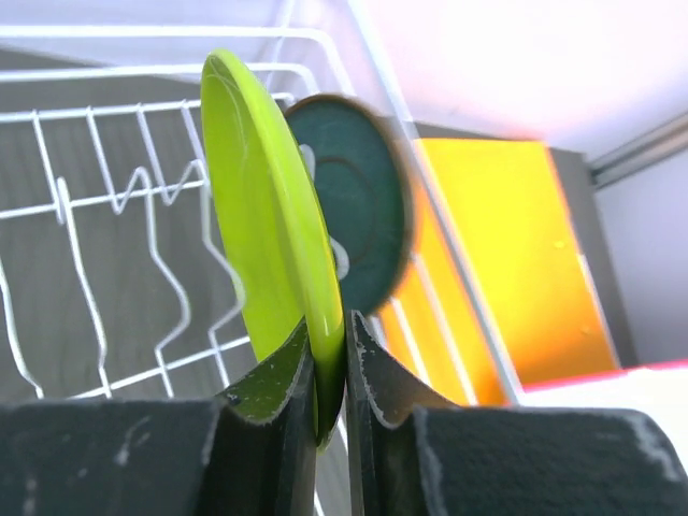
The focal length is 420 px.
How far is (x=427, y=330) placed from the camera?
33.9 cm

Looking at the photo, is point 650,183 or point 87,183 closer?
point 87,183

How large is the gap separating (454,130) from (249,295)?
30.1cm

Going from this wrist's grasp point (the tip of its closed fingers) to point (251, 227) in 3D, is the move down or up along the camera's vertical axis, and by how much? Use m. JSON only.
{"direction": "up", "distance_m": 0.037}

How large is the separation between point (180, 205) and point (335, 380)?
239mm

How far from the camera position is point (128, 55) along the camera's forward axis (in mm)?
293

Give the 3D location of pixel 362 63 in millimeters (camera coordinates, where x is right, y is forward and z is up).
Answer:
(15, 322, 152)

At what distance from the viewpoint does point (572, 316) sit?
15.90 inches

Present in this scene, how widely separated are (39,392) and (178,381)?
7.3 centimetres

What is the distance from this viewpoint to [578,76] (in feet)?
1.192

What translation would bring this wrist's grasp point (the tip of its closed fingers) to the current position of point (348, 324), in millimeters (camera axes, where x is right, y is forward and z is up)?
(5, -24, 2)

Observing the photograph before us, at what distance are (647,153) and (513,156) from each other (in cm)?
18.2

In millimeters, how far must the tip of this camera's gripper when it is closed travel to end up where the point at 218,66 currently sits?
100

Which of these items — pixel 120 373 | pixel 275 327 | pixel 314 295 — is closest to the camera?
pixel 314 295

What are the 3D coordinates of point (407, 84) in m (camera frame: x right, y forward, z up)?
(0.054, 0.353, 0.149)

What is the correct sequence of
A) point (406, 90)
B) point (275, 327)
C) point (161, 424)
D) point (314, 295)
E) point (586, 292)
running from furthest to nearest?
point (586, 292)
point (406, 90)
point (275, 327)
point (314, 295)
point (161, 424)

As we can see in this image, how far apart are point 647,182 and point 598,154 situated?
6.4cm

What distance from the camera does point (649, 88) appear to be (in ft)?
1.282

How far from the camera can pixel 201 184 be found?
0.969ft

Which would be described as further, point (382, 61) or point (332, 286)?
point (382, 61)

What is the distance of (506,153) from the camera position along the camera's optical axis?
43.1cm

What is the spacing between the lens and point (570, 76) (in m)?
0.362

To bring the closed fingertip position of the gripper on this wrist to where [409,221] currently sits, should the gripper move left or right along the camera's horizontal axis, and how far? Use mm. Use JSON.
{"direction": "right", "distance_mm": 37}

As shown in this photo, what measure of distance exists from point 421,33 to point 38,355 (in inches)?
12.72

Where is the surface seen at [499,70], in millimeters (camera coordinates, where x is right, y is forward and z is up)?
(129, 346, 158)

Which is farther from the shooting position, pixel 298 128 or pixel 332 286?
pixel 298 128

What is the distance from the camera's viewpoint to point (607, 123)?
44.4cm
